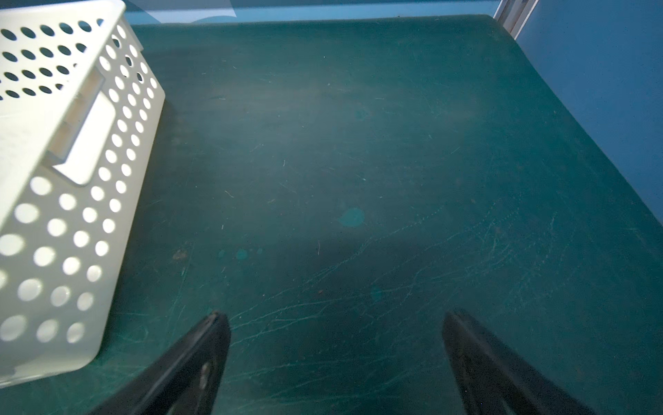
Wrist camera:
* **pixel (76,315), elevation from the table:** 2.6 centimeters
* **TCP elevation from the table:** 6.2 centimeters
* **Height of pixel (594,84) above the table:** 2.2 centimeters
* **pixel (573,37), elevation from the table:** 3.5 centimeters
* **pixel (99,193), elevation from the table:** 4.0 centimeters
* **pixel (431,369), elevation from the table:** 0.0 centimeters
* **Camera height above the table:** 16.9 centimeters
